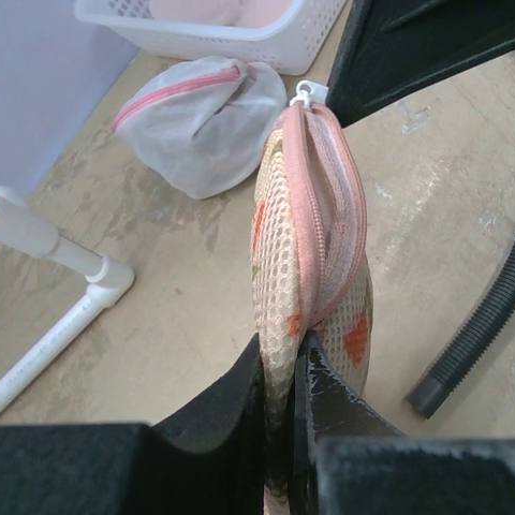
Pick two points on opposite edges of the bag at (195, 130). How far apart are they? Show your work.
Physical span ≈ 16.5 cm
Edge pixels: (153, 169), (267, 65)
Span in the image = √((267 - 153)² + (169 - 65)²) = 154 px
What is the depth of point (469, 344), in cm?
34.6
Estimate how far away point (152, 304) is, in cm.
49.6
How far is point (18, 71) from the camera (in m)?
0.600
